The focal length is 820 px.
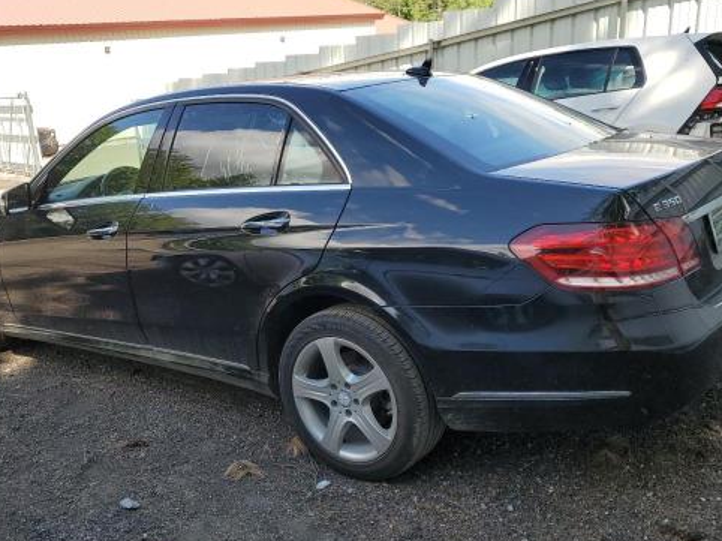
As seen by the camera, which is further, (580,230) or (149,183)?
(149,183)

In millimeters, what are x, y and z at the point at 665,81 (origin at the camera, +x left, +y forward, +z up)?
(-2674, 7376, 1656)

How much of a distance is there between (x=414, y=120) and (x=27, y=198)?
99.3 inches

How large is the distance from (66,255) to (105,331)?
466mm

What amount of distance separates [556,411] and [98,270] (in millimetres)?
2464

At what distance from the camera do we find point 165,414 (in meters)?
4.24

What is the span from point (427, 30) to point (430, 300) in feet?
36.0

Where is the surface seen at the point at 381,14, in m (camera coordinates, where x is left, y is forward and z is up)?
(-0.83, 34.66, 10.75)

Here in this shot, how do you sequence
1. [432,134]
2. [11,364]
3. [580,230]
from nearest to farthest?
[580,230], [432,134], [11,364]

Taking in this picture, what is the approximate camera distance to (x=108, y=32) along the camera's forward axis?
78.0 ft

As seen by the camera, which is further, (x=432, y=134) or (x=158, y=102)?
(x=158, y=102)

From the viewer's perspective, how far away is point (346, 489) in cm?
338

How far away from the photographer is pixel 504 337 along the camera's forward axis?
288 cm

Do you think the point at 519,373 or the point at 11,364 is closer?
the point at 519,373

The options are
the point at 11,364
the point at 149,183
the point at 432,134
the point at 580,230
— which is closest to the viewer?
the point at 580,230

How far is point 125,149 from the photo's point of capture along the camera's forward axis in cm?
430

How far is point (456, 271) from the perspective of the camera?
2.94 metres

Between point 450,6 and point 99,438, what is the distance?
41.4m

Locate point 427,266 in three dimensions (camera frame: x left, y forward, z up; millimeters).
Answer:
(-242, 2999, 16)

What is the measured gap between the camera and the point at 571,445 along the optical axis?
356 centimetres

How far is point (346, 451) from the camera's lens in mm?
3419

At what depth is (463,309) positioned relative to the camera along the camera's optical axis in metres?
2.94

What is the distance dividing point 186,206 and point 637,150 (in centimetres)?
199
